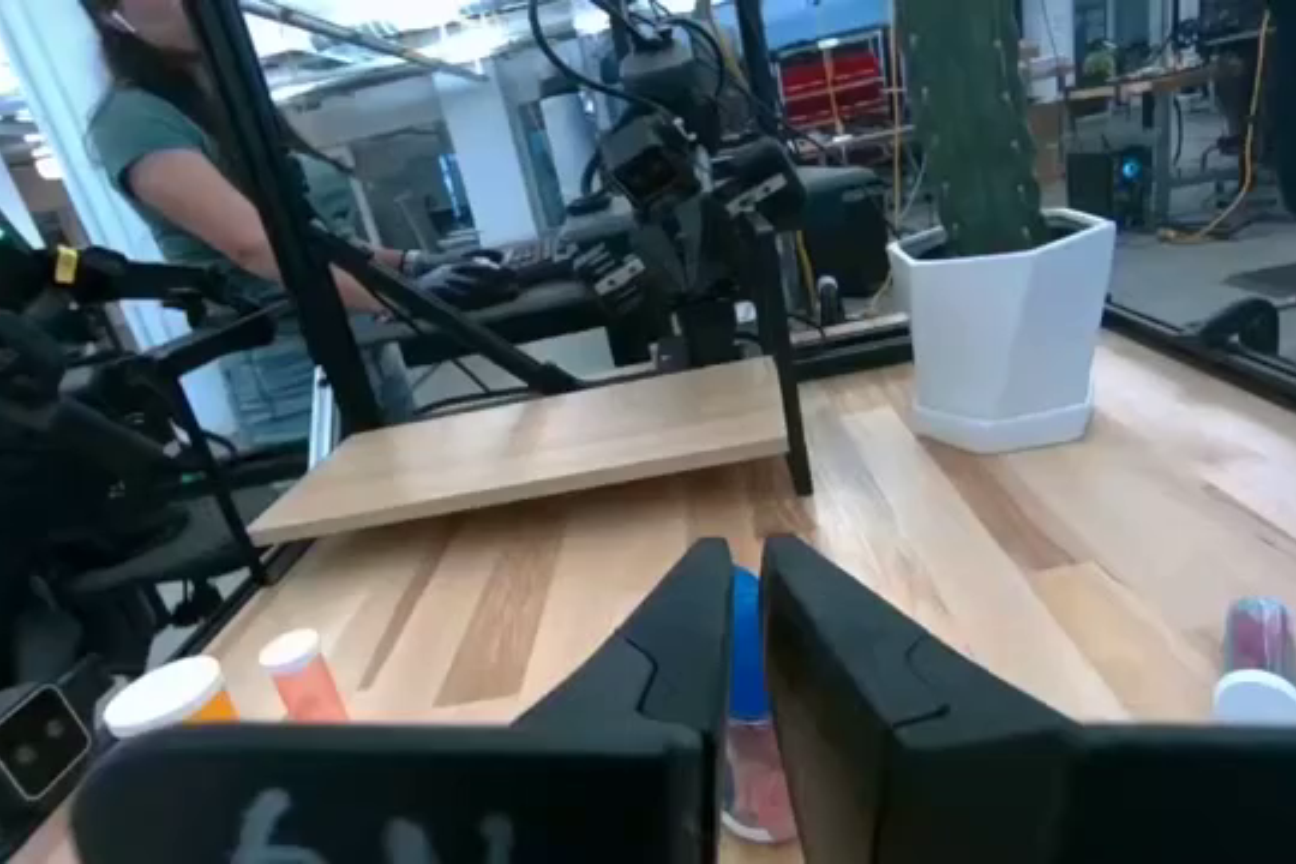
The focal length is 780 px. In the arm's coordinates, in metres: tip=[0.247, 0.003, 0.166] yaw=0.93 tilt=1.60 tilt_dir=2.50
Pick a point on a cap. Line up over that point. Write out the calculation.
Cap: at (174, 687)
Spot straight below the gripper: below the image
Offset right in the image ≈ -0.270 m
Offset up in the image ≈ 0.199 m
Image right, in the arm's axes = (cos(yaw), sin(yaw)) = (cos(0.93), sin(0.93)) = (0.598, 0.802)
Image up, in the arm's axes = (-sin(yaw), cos(yaw)) = (-0.802, 0.598)
Move = offset right × image right + offset up × image up = -0.270 × (0.598, 0.802) + 0.199 × (-0.802, 0.598) = (-0.321, -0.098) m
New position = tip + move = (0.247, 0.003) + (-0.321, -0.098) = (-0.074, -0.095) m
Distance to move = √((-0.321)² + (-0.098)²) = 0.336 m
Lined up to begin with (within 0.02 m)? 0.336 ≥ 0.02, so no
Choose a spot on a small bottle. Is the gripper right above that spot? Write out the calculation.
Small bottle: at (1256, 694)
Spot straight below the gripper: below the image
Offset right in the image ≈ 0.171 m
Offset up in the image ≈ 0.137 m
Image right, in the arm's axes = (cos(yaw), sin(yaw)) = (cos(0.93), sin(0.93)) = (0.598, 0.802)
Image up, in the arm's axes = (-sin(yaw), cos(yaw)) = (-0.802, 0.598)
Move = offset right × image right + offset up × image up = 0.171 × (0.598, 0.802) + 0.137 × (-0.802, 0.598) = (-0.008, 0.219) m
New position = tip + move = (0.247, 0.003) + (-0.008, 0.219) = (0.239, 0.222) m
Distance to move = √((-0.008)² + 0.219²) = 0.219 m
Lined up (within 0.02 m)? 0.219 ≥ 0.02, so no
